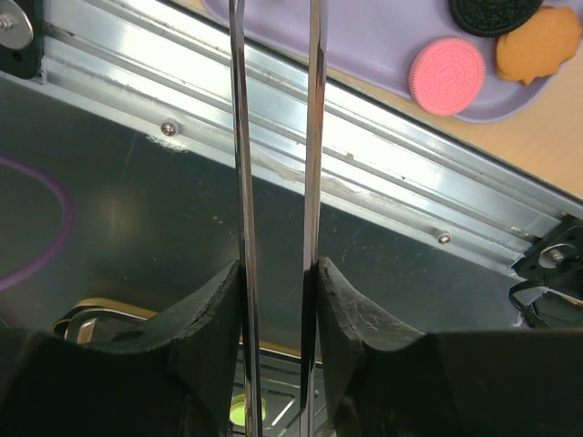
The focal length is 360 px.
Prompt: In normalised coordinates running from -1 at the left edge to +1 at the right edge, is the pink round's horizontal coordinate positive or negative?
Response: positive

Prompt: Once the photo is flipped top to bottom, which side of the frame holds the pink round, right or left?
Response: right

